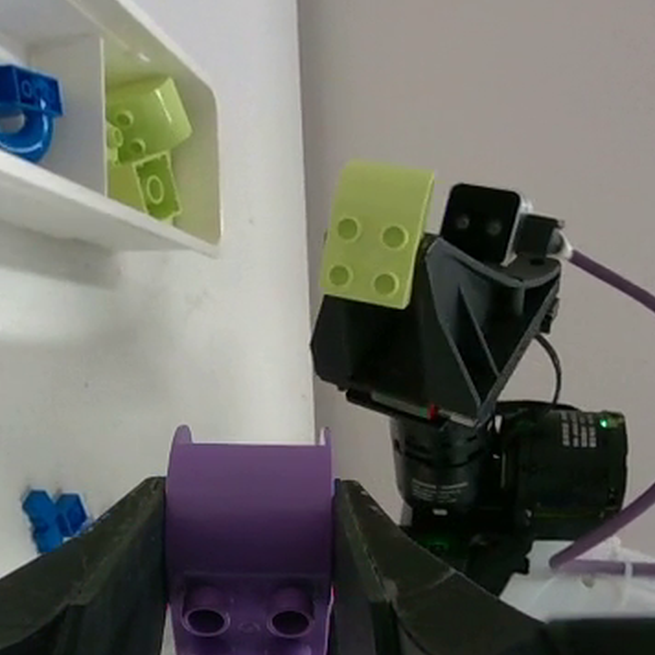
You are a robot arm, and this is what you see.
Suppose the green block at column 383, row 201 is rotated so it points at the purple lego at column 247, row 506. Does it then point left or right in the camera's view?

Left

Swiping on a touchscreen showing this image from the green block at column 383, row 201 straight over to the purple lego at column 247, row 506, would the swipe go left or right?

Left

Pulled directly away from the camera, would the green block at column 383, row 201 lead the way ahead of the purple lego at column 247, row 506?

Yes

For which would a laser rangefinder at the camera measure a longer light flight time: the green block at column 383, row 201 or the purple lego at column 247, row 506?

The green block

